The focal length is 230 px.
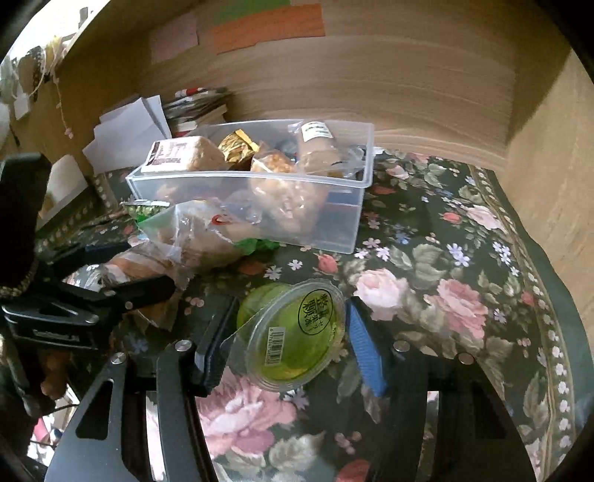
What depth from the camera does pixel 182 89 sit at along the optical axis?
1.158 ft

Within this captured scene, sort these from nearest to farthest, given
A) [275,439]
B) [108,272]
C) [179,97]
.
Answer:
[275,439] → [108,272] → [179,97]

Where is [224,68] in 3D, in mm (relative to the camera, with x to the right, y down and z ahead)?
(-123, -326, 315)

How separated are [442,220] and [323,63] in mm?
286

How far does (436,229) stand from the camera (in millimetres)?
196

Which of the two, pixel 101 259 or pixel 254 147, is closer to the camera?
pixel 101 259

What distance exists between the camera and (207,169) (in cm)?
19.4

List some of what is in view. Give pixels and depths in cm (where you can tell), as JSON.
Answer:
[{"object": "green jelly cup", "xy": [297, 330], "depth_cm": 9.7}, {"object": "clear plastic bin", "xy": [345, 226]}, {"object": "gold foil packet", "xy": [238, 147], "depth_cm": 24.5}, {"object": "desk", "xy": [464, 260], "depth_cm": 16.6}]

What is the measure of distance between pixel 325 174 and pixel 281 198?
38 mm

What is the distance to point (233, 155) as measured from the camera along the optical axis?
24.3cm

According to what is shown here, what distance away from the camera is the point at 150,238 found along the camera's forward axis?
16.2 centimetres

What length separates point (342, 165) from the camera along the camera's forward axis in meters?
0.165

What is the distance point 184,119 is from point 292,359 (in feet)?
1.263

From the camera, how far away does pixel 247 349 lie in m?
0.090

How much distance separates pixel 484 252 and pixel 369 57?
30.4 cm

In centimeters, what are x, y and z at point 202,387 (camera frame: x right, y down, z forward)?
(-2.9, 4.6, 6.0)

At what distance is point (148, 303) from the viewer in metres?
0.121

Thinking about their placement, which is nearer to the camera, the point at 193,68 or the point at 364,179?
the point at 364,179
